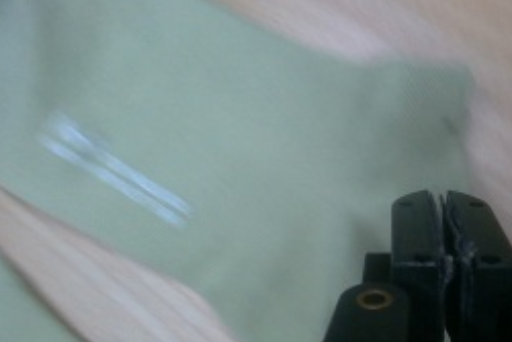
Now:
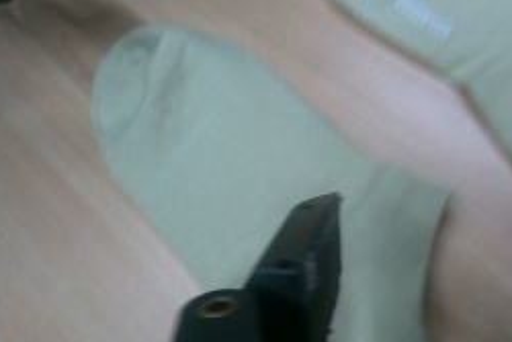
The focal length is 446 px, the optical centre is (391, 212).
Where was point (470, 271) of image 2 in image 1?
out of view
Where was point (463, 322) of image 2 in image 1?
out of view
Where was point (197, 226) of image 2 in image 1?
out of view
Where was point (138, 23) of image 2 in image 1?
out of view
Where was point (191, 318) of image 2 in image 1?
on the gripper
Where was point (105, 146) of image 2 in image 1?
out of view
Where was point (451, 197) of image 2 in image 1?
out of view
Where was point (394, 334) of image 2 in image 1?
out of view
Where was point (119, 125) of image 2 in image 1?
out of view
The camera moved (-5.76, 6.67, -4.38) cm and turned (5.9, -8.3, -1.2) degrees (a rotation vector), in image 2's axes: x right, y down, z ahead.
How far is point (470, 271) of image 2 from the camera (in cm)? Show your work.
Match in image 1: out of view, so can't triangulate
Depth ≈ 15.0 cm
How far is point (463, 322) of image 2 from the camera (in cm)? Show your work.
Match in image 1: out of view, so can't triangulate
Depth ≈ 14.5 cm
